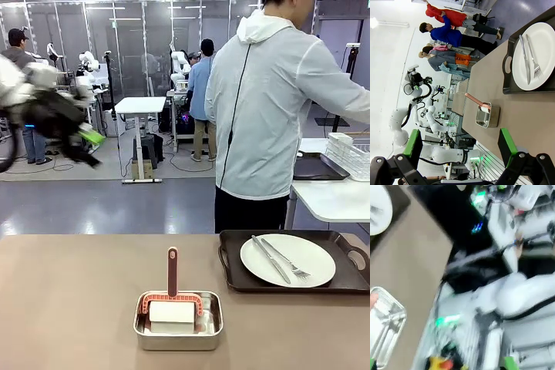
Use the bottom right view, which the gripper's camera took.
### What is the depth separation between pixel 508,256 and pixel 543,315, the farther of the two?
785 millimetres farther.

### What is the depth separation between pixel 386,273 and pixel 463,364, the farther of the two?
364 millimetres farther.

### What is the depth separation between pixel 459,339 and pixel 511,236, the farther of the two?
1291 millimetres farther.

### Estimate how far pixel 463,364 lies from pixel 543,315 in the physical scene.
My estimate is 2233 millimetres.

